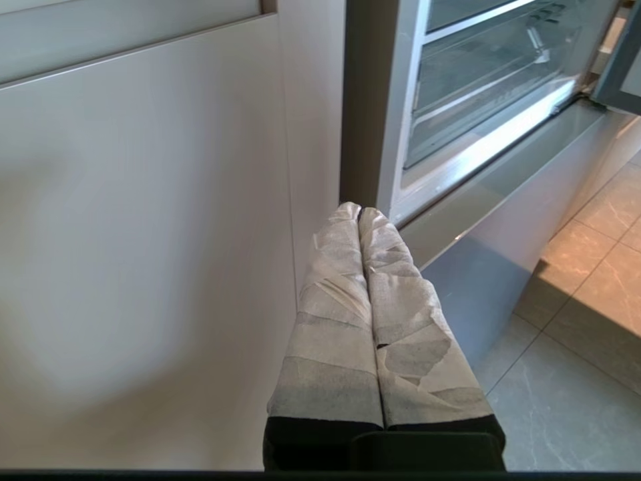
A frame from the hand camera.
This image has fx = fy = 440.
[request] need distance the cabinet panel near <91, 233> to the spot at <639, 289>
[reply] 1702 mm.
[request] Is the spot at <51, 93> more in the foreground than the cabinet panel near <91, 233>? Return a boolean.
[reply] True
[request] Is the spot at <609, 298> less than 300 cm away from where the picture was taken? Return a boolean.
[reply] True
